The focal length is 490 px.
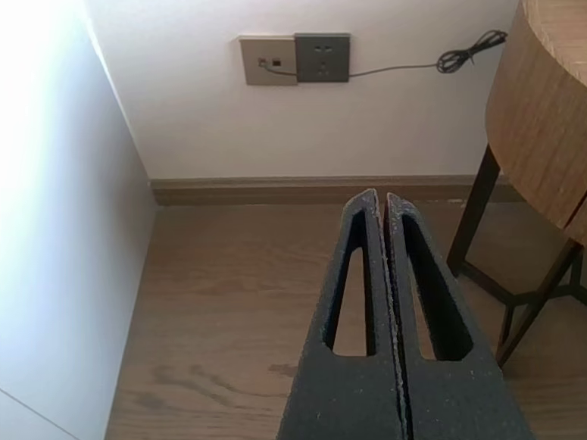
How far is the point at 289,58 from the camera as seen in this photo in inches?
32.04

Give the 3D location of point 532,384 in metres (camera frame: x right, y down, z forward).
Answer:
(0.422, 0.291, 0.826)

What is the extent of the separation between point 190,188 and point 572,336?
33.02 inches

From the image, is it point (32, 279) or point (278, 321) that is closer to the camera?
point (32, 279)

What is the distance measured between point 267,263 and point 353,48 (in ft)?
1.56

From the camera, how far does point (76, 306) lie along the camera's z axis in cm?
77.3

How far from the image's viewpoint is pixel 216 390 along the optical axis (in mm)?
893

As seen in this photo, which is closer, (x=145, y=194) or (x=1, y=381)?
(x=1, y=381)

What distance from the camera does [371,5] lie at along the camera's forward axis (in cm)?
73.6

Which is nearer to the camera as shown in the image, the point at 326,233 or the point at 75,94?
the point at 75,94

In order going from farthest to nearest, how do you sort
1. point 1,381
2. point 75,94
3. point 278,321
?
1. point 278,321
2. point 75,94
3. point 1,381

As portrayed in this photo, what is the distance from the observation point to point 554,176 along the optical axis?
1.549 feet

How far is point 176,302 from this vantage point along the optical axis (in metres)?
1.02

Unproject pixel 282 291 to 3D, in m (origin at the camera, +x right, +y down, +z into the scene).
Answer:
(-0.021, 0.146, 1.006)

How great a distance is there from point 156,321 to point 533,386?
71.7 centimetres

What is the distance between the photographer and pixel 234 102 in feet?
2.98

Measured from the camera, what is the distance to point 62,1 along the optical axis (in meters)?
0.72

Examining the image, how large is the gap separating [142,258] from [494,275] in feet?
2.40

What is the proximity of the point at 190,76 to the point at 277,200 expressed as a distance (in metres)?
0.36

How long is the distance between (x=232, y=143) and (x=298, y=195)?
203mm

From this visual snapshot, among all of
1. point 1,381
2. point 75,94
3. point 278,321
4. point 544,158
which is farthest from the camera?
point 278,321

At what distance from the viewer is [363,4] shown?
2.409 feet

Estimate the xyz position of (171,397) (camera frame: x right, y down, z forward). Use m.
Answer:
(-0.215, 0.317, 0.896)
